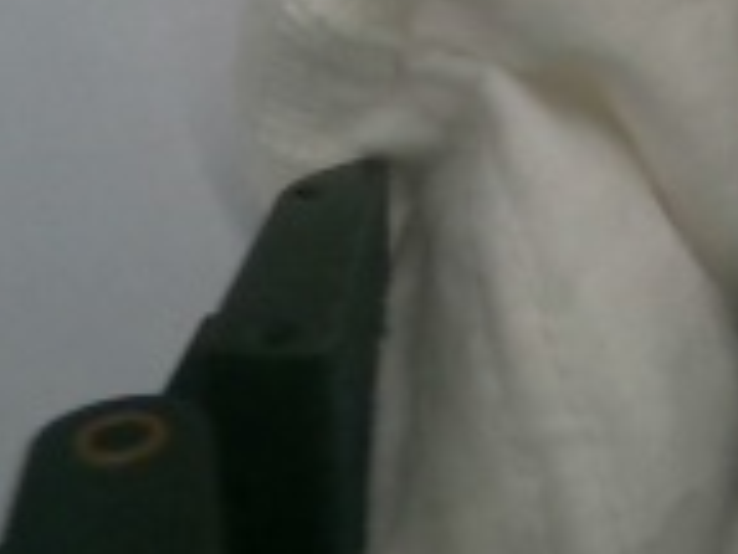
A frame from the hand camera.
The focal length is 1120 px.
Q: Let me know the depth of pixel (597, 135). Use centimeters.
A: about 10.0 centimeters
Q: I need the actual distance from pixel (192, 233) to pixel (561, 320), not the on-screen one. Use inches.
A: about 2.0 inches
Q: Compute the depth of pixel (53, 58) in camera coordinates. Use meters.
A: about 0.137 meters
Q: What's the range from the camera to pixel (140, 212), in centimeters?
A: about 12.9 centimeters
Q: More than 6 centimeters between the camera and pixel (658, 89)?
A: yep
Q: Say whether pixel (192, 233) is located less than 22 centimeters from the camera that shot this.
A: yep
